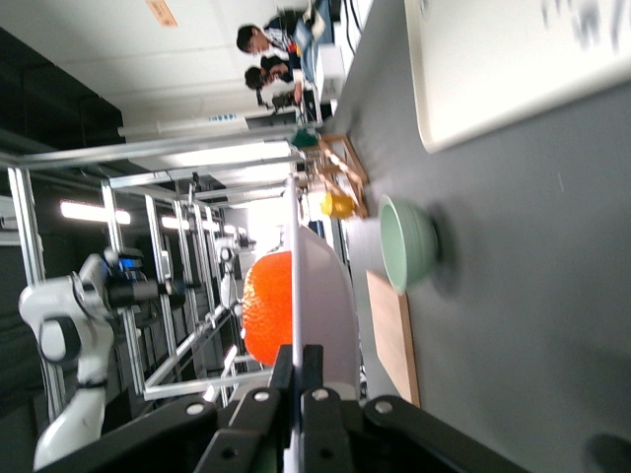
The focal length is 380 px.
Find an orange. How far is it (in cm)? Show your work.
Position in the image: (268, 280)
Opposite edges: (267, 255), (267, 364)
Size in pixels = 364 - 255 = 109 px
True size ≈ 5.7 cm
Depth = focal length * true size / size in pixels = 380 * 5.7 / 109 = 19.9 cm
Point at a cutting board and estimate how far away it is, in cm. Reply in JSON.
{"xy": [388, 305], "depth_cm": 80.6}
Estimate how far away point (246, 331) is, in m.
0.195
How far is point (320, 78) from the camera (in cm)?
116.5
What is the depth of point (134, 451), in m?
0.093
